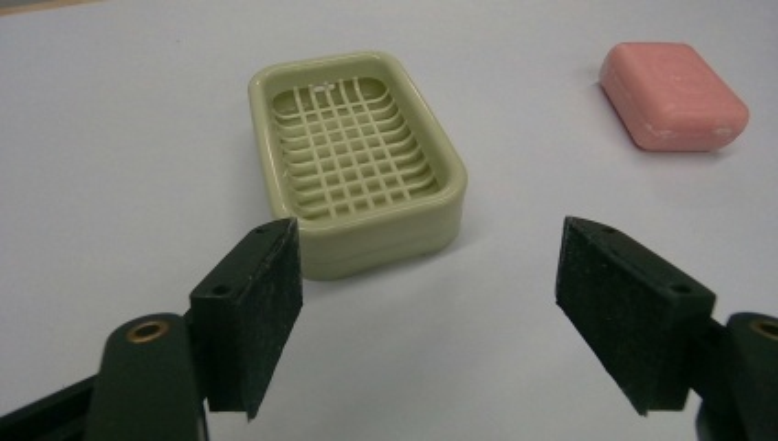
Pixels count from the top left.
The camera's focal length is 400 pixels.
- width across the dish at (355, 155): 83mm.
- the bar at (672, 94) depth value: 217mm.
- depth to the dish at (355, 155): 197mm.
